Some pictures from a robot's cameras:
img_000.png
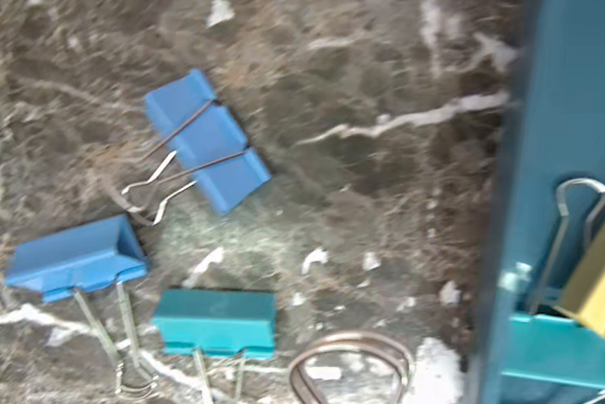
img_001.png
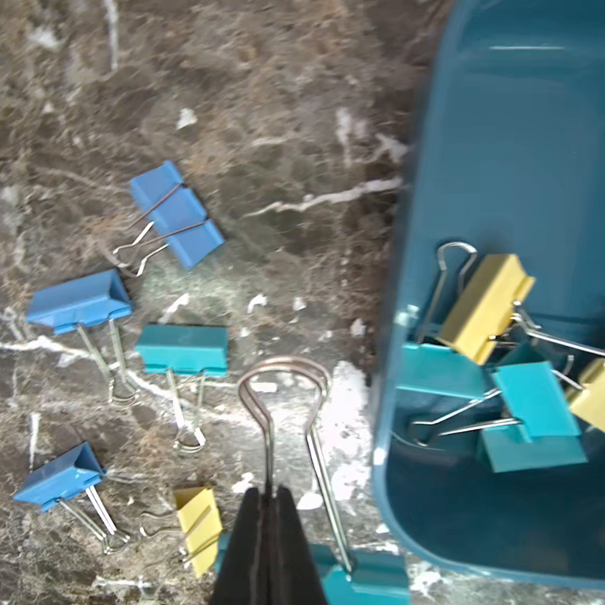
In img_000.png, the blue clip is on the left.
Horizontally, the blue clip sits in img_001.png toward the left.
